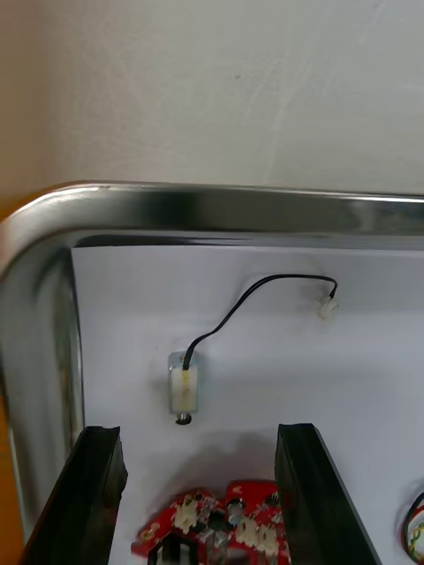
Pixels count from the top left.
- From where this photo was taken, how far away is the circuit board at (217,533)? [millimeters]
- About 146 millimeters
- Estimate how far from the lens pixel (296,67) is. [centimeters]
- About 11.2 centimeters
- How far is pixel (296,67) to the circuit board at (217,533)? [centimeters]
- About 18.3 centimeters
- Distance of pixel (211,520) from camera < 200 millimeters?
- Yep
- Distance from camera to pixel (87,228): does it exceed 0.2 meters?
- Nope
